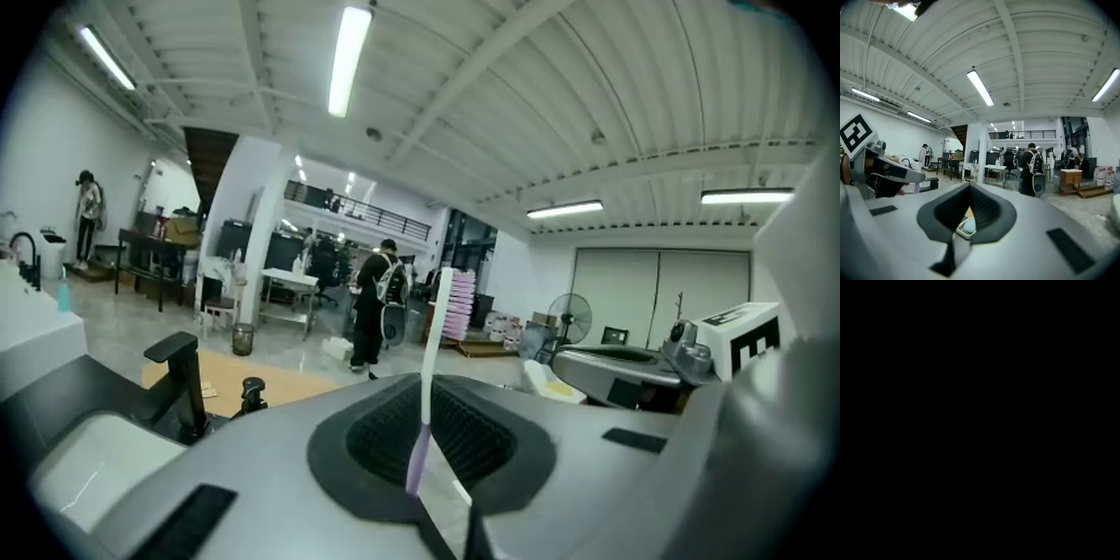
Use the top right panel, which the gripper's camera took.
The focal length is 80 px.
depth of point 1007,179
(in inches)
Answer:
Depth: 121.1 in.
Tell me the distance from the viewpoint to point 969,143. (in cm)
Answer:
The camera is 400.3 cm from point 969,143.
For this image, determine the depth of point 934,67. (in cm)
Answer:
It's roughly 128.1 cm from the lens.
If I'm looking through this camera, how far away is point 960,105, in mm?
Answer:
Estimated at 2572 mm.
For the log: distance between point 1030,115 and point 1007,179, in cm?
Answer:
Looks like 257.0 cm.
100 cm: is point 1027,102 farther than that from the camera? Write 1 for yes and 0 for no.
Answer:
1
